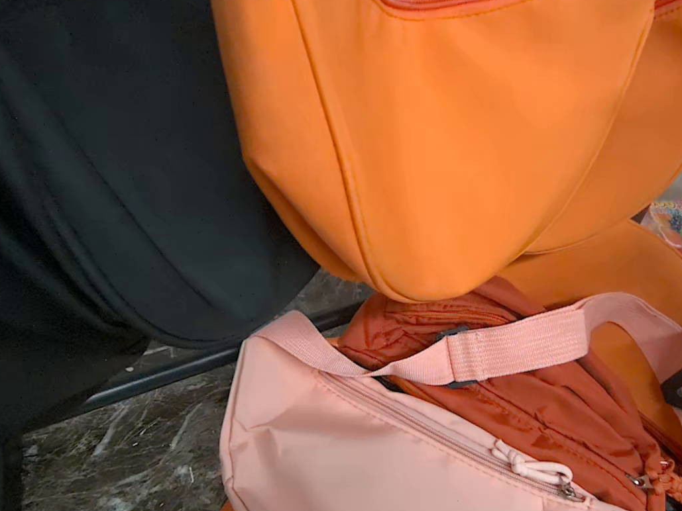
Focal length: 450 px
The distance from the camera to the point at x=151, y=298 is 0.18 metres.
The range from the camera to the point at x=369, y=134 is 0.20 metres.
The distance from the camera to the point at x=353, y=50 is 0.18 metres.
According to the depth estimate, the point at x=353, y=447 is 0.27 metres from the camera.
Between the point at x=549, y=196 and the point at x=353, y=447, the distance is 0.19 metres.
